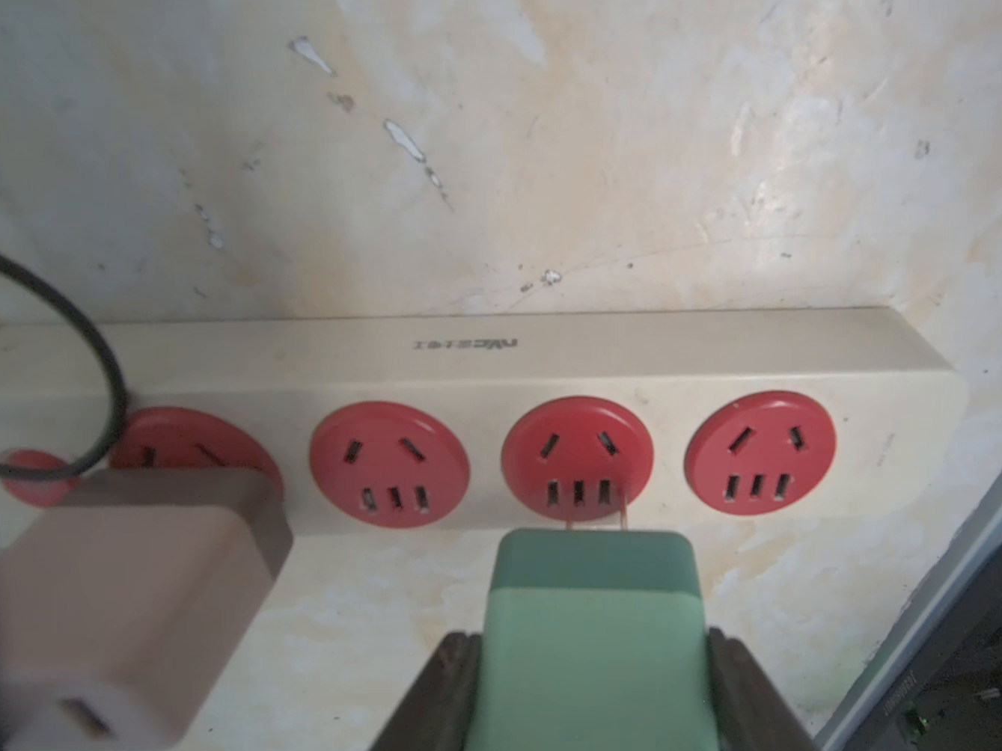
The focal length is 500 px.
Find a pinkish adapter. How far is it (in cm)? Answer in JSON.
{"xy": [136, 590], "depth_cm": 8.4}
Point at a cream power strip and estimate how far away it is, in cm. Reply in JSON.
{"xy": [617, 358], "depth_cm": 11.3}
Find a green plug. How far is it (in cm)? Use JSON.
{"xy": [593, 590], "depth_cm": 8.7}
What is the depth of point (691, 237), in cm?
12.3
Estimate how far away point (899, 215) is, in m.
0.122
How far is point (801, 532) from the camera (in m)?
0.183
